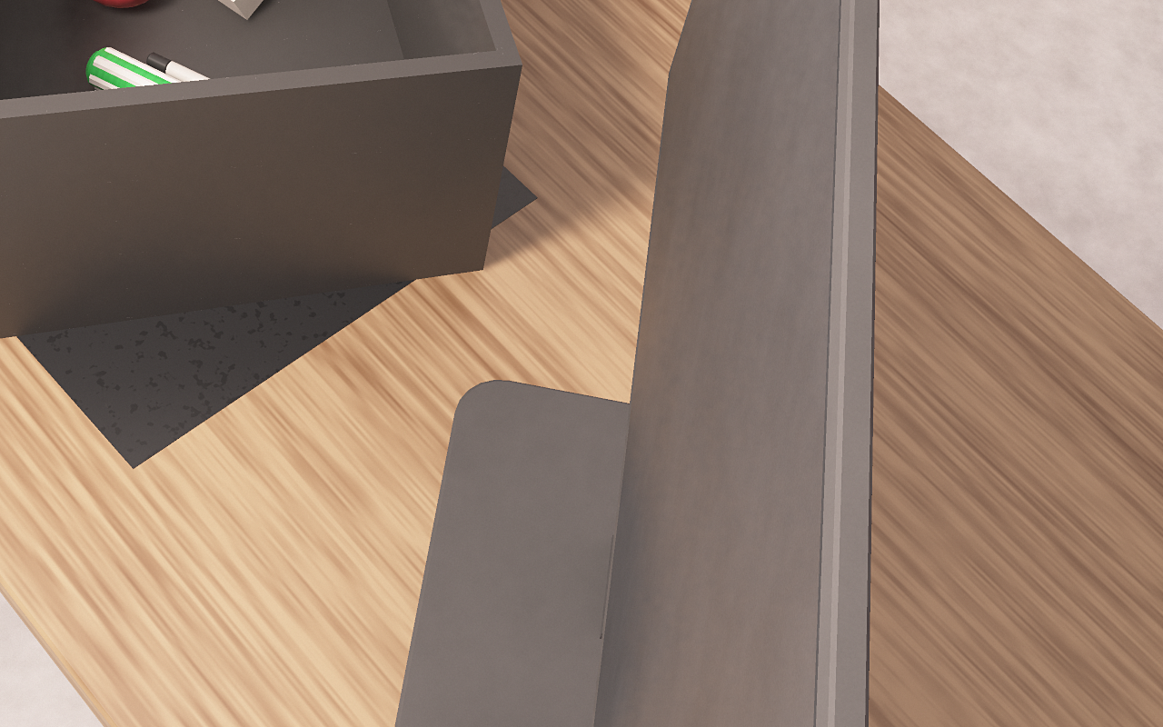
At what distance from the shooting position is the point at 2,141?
656 mm

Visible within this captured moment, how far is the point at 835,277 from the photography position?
35.0cm

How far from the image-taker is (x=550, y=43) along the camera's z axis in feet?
3.12

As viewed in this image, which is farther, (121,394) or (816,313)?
(121,394)

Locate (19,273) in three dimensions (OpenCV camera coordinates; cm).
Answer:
(-27.6, -4.4, 73.8)

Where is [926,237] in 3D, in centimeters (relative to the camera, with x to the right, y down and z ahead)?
(21.1, -7.7, 92.0)

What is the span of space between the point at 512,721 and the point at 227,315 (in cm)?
27.0

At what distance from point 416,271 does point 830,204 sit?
1.615ft

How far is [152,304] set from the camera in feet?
2.60

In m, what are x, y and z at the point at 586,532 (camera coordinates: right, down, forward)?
(0.003, 0.086, 0.766)

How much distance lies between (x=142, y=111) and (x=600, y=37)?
375mm

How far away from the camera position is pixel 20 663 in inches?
57.24

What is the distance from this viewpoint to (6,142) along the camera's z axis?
65.8 centimetres

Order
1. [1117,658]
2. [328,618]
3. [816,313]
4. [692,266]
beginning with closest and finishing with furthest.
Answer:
[816,313] → [692,266] → [328,618] → [1117,658]

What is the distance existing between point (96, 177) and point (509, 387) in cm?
23.7

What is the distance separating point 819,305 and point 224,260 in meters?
0.48

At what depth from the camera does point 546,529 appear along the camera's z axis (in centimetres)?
76.4

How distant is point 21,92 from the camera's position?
0.86 m

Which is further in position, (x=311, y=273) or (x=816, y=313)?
(x=311, y=273)

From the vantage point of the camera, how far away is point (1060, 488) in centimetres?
84.1

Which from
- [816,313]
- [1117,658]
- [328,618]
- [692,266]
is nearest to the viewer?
[816,313]

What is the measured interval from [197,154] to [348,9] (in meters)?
0.27
